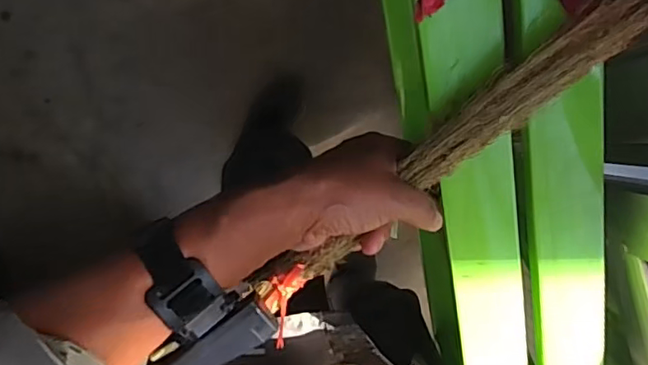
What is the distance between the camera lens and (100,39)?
4.663ft

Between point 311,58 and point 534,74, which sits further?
point 311,58

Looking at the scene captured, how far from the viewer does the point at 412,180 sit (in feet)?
1.342

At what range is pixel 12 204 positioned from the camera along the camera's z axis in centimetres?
146.1

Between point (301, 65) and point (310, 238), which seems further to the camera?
point (301, 65)

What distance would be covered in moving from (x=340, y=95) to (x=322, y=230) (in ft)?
3.233

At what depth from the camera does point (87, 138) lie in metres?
1.455

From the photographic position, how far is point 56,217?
1.448 m

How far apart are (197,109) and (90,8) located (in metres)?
0.334

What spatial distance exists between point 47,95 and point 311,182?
49.92 inches

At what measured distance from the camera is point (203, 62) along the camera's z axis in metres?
1.391

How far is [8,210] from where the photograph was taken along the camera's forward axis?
1.461 meters

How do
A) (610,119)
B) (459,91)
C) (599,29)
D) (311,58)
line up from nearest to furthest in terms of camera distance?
1. (599,29)
2. (459,91)
3. (610,119)
4. (311,58)

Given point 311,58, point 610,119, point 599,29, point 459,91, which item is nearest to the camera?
point 599,29

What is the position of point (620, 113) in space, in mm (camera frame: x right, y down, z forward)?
(255, -59, 451)

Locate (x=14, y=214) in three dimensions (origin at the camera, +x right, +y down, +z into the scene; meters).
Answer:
(-0.701, 0.071, 1.458)

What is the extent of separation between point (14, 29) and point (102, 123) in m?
0.286

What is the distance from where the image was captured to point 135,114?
1.434m

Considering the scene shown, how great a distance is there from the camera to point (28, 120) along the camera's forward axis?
1464 millimetres

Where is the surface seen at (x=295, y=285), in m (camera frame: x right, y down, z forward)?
(-0.019, 0.081, 0.463)

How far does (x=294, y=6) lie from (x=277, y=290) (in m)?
1.023
